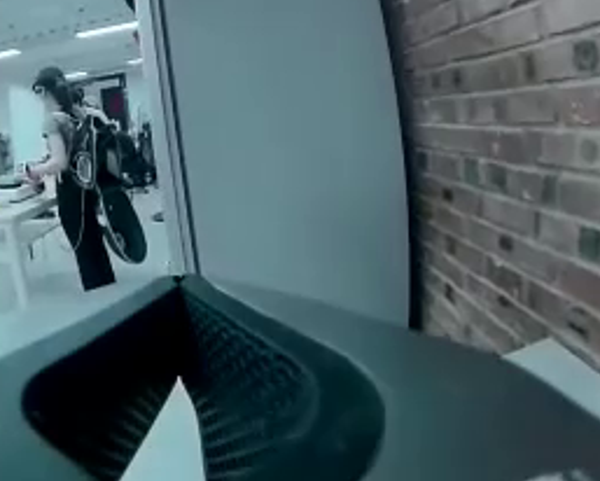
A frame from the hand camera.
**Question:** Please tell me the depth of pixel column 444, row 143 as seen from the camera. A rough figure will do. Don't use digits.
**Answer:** Seven hundred sixty-three millimetres

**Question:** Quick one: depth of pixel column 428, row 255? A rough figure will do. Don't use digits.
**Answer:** Nine hundred sixty millimetres

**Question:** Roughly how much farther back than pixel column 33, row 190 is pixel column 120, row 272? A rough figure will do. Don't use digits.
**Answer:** Seven hundred twenty-one millimetres

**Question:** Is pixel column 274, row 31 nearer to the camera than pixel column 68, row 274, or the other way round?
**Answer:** Pixel column 274, row 31

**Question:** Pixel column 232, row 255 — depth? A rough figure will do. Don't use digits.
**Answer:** Eight hundred six millimetres

